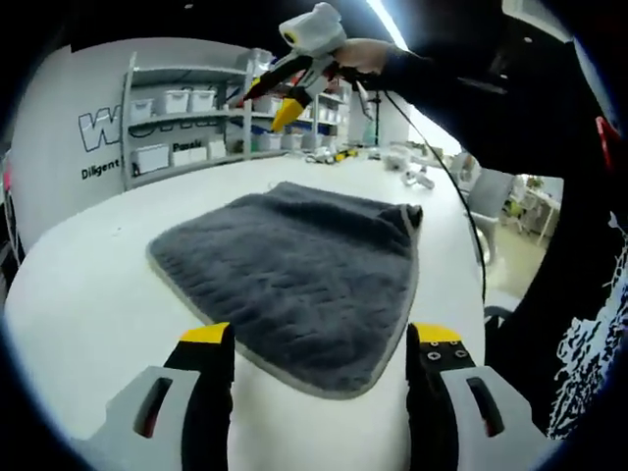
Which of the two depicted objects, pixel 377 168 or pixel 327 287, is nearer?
pixel 327 287

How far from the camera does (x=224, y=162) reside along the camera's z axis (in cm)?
231.2

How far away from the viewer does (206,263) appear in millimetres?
209

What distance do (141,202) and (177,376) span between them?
658mm

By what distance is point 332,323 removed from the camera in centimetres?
15.1

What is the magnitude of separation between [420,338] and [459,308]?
0.391ft

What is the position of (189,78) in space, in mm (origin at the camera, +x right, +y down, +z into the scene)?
(-1505, -1834, 1568)

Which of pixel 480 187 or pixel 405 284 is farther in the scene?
pixel 480 187

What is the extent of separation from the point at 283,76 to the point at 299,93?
97 mm

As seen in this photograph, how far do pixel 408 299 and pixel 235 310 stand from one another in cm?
15.6

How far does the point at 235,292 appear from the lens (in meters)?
0.175

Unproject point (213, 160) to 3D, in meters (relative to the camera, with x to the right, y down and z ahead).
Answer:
(-1.223, -0.874, 2.112)

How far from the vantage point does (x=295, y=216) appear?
32.5 cm

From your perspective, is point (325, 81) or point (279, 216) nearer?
point (325, 81)

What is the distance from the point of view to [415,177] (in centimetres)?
67.7

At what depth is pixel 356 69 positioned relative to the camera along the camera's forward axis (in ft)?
0.748

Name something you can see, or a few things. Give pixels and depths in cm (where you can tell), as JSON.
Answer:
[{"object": "grey rack", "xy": [186, 118]}, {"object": "dark grey towel", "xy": [294, 274], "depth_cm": 20.3}, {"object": "white tabletop", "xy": [89, 285]}]

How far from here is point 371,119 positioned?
193.6 centimetres
